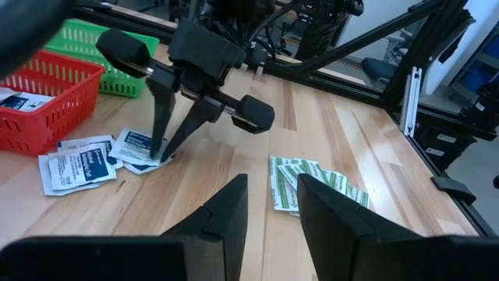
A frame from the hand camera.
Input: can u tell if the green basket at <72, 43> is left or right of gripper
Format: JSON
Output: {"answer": "left"}
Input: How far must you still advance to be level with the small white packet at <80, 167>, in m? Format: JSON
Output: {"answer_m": 0.112}
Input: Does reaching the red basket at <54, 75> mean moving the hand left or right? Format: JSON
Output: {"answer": "left"}
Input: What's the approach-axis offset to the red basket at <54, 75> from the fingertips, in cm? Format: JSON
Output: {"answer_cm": 19.7}
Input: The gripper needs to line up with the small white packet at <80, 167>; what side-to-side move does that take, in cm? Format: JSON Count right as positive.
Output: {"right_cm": -16.8}
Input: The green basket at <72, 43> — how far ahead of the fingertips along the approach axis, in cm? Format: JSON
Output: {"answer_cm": 30.6}
